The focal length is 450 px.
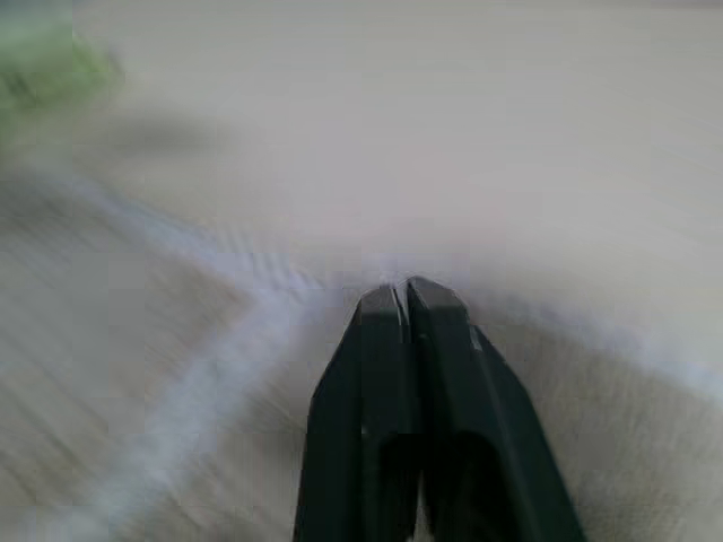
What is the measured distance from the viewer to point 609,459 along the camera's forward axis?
0.08 meters

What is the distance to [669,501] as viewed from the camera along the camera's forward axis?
0.261 ft

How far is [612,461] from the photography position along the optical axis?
0.08m

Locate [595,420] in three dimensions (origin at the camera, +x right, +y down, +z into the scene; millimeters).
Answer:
(48, 30, 88)

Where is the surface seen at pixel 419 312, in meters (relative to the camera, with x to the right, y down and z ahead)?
(0.011, 0.007, 0.078)

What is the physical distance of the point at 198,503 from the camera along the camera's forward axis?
10.7cm

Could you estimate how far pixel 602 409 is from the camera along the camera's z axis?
0.09 metres

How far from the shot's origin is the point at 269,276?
15.5 centimetres

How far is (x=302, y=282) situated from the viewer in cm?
14.9

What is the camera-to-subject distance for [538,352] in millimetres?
100

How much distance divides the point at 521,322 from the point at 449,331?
0.04 meters

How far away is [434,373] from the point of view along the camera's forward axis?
6.5 cm

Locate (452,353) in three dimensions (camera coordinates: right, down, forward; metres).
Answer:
(0.014, 0.012, 0.066)
